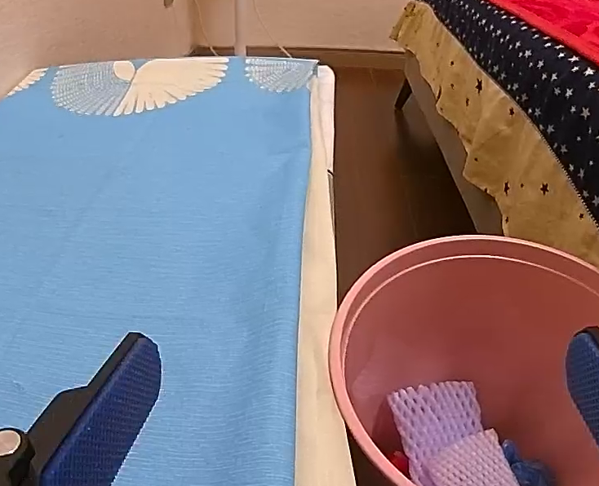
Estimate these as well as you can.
Judging from the image, how far is the trash at pixel <463, 448> from the spot at <47, 184> (inches)? Reply in plain English.
Answer: Estimated: 17.2 inches.
Of the spot at <259, 298> and the trash at pixel <463, 448>, which has the smaller depth? Reply in plain English.
Answer: Closer: the spot at <259, 298>
the depth at the pink bin at pixel <443, 259> (inches)? Reply in plain English.
Answer: The camera is 14.7 inches from the pink bin at pixel <443, 259>.
